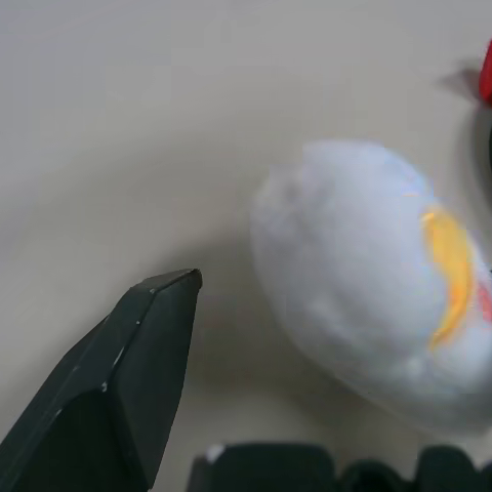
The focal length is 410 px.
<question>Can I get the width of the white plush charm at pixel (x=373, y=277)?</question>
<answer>I'd say 4.1 cm.</answer>
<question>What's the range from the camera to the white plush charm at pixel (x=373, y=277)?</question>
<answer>Roughly 6.8 cm from the viewpoint.</answer>
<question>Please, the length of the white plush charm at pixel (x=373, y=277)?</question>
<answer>6.7 cm, roughly.</answer>
